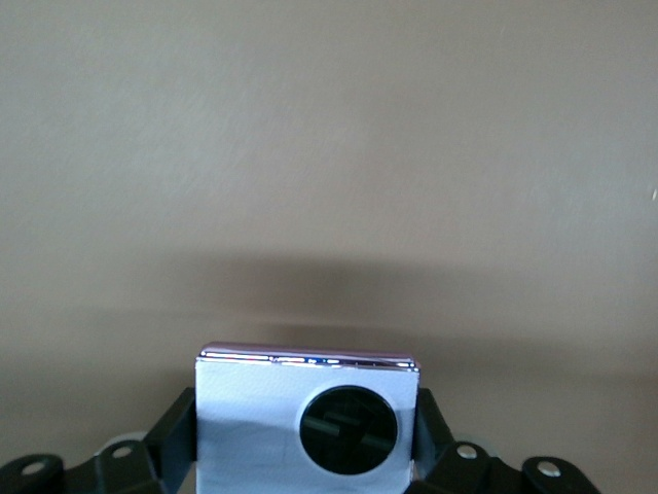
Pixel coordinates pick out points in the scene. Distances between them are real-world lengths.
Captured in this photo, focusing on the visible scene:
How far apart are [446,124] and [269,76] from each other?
0.097 metres

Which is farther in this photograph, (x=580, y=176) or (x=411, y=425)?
(x=580, y=176)

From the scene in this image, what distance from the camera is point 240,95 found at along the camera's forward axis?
0.199 meters

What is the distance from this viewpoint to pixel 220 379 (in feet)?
0.424

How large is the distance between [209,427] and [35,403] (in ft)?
0.439

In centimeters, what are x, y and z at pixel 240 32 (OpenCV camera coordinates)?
(-4.6, -10.9, 19.6)

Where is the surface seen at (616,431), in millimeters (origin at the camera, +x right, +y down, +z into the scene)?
(183, 116, 255)

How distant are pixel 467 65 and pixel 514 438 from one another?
0.223 meters

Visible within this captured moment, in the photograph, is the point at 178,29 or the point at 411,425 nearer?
the point at 411,425

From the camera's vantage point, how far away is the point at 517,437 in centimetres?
24.5

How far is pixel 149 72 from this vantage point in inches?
7.57

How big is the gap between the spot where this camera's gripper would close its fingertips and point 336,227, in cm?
9.1

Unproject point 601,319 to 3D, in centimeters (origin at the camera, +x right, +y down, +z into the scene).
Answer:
(16.7, 4.2, 24.4)

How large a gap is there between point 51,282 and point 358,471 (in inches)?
6.80

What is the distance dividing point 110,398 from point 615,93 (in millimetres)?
328

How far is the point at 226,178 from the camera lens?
203 millimetres

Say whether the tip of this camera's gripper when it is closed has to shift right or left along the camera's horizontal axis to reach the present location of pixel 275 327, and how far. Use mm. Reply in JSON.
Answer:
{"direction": "left", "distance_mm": 20}

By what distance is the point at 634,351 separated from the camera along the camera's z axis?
25.0cm

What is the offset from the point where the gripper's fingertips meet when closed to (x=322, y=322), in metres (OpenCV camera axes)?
(0.005, -0.023, 0.054)

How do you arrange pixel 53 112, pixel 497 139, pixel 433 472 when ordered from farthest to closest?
1. pixel 497 139
2. pixel 53 112
3. pixel 433 472

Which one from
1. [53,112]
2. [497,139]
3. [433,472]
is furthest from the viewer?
[497,139]

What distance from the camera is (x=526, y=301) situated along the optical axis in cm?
23.5

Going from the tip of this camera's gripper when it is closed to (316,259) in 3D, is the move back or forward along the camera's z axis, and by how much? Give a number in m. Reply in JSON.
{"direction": "forward", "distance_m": 0.050}

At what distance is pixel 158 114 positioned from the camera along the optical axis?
0.195 meters

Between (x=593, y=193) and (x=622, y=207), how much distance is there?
0.85 inches

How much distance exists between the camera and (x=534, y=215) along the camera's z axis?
0.230 meters

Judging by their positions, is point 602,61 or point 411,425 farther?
point 602,61
